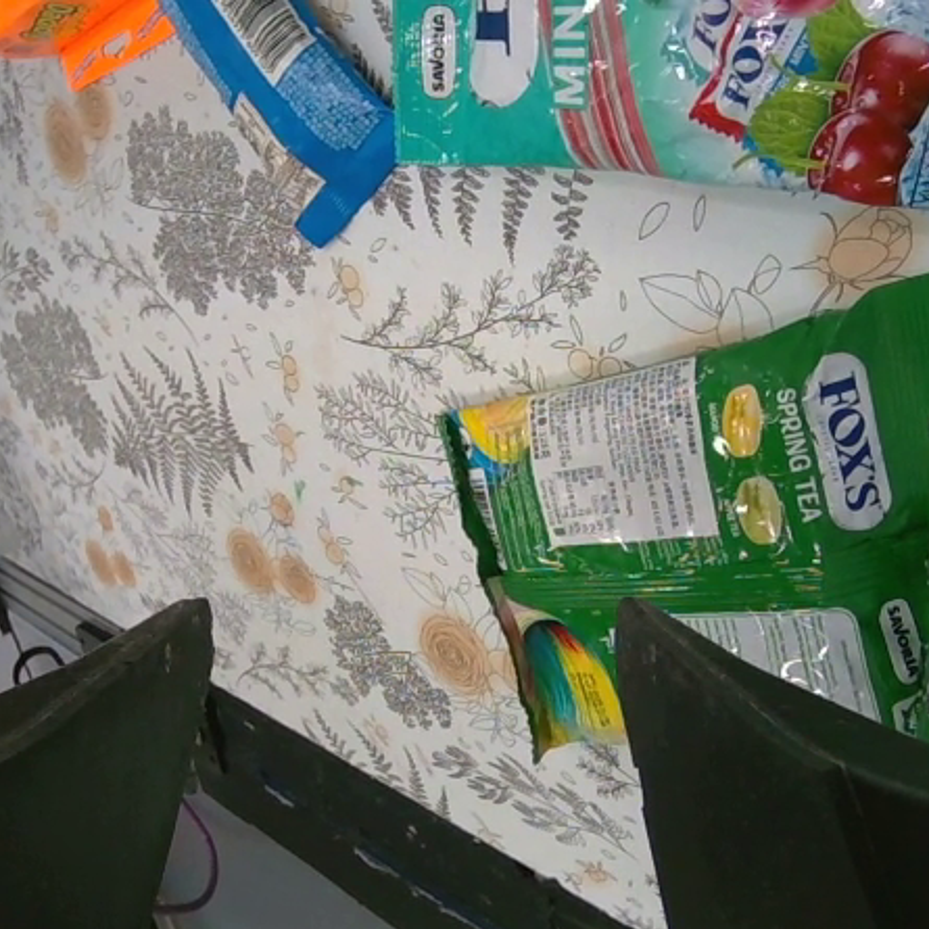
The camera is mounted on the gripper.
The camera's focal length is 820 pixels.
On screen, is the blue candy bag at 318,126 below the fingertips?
No
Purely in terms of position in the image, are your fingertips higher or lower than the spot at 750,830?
Higher
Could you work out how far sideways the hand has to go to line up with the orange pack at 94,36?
Left 14.5 cm
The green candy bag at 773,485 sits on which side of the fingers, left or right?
Right
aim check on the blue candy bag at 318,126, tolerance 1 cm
No
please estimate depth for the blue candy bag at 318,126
27.4 cm
